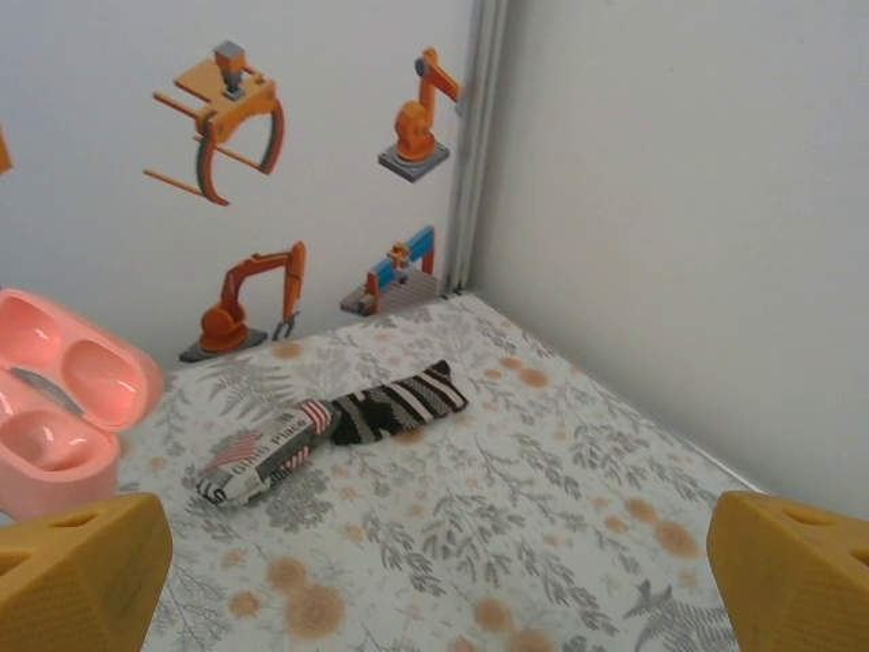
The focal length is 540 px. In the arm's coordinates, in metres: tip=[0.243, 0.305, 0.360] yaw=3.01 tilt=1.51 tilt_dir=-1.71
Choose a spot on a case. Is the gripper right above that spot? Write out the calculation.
Case: pixel (54, 401)
Where the gripper would land: below the picture
Gap right in the picture ≈ -0.101 m
Gap up in the picture ≈ 0.049 m
Picture right, in the arm's axes = (cos(yaw), sin(yaw)) = (cos(3.01), sin(3.01)) = (-0.991, 0.131)
Picture up, in the arm's axes = (-sin(yaw), cos(yaw)) = (-0.131, -0.991)
Move = gap right * picture right + gap up * picture up = -0.101 * (-0.991, 0.131) + 0.049 * (-0.131, -0.991) = (0.094, -0.062) m
Target = tip + move = (0.243, 0.305) + (0.094, -0.062) = (0.337, 0.243) m
Distance to move = sqrt(0.094^2 + (-0.062)^2) = 0.113 m
Lined up (within 0.02 m)? 0.113 >= 0.02, so no
